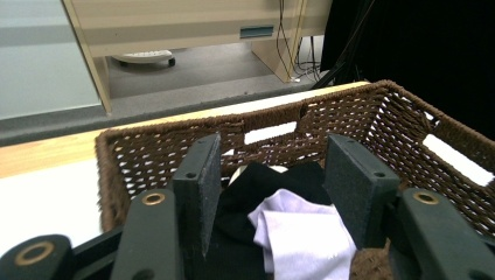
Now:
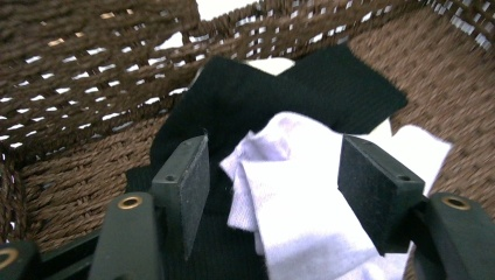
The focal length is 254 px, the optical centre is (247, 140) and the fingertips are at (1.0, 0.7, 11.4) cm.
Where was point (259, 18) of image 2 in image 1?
[271, 145]
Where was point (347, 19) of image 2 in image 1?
[317, 149]
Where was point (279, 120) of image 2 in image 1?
[280, 191]
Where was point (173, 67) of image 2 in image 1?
[226, 164]
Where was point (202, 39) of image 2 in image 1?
[243, 152]
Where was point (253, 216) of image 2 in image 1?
[267, 237]
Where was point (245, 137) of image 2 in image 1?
[262, 201]
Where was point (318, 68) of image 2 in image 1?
[300, 172]
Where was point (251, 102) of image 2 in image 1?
[267, 183]
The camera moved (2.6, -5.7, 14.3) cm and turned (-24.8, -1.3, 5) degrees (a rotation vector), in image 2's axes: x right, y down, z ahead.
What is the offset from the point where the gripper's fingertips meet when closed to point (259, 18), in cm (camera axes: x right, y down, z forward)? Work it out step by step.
Match in image 1: (271, 145)
Lens distortion: small
Without the rotation = (271, 145) rotated by (24.8, 1.3, -5) degrees = (275, 26)
Parallax in x = 275 - 259 = 16 px
Pixels from centre = 275 - 247 = 28 px
Depth = (focal length * move right - pixels from centre * move ahead) / parallax = (254 * 2.6 - 28 * 14.3) / 16 = (660.4 - 400.4) / 16 = 260 / 16 = 16.2 cm
Right of the camera = (x - centre x) * depth / focal length = (259 - 247) * 16.2 / 254 = 0.8 cm
Down from the camera = (y - centre y) * depth / focal length = (18 - 140) * 16.2 / 254 = -7.8 cm
Offset = (right, down, depth) - fingertips = (0.8, -7.8, 16.2) - (1.0, 0.7, 11.4) = (-0.2, -8.5, 4.8) cm
Would the fingertips close on that exact spot? no
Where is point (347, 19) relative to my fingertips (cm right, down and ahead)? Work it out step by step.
Match in image 1: (317, 149)
Lens distortion: small
Without the rotation = (317, 149) rotated by (24.8, 1.3, -5) degrees = (325, 26)
Parallax in x = 325 - 347 = -22 px
Pixels from centre = 325 - 247 = 78 px
Depth = (focal length * move right - pixels from centre * move ahead) / parallax = (254 * 2.6 - 78 * 14.3) / (-22) = (660.4 - 1115.4) / (-22) = -455 / (-22) = 20.7 cm
Right of the camera = (x - centre x) * depth / focal length = (347 - 247) * 20.7 / 254 = 8.1 cm
Down from the camera = (y - centre y) * depth / focal length = (19 - 140) * 20.7 / 254 = -9.9 cm
Offset = (right, down, depth) - fingertips = (8.1, -9.9, 20.7) - (1.0, 0.7, 11.4) = (7.1, -10.6, 9.3) cm
Would the fingertips close on that exact spot? no
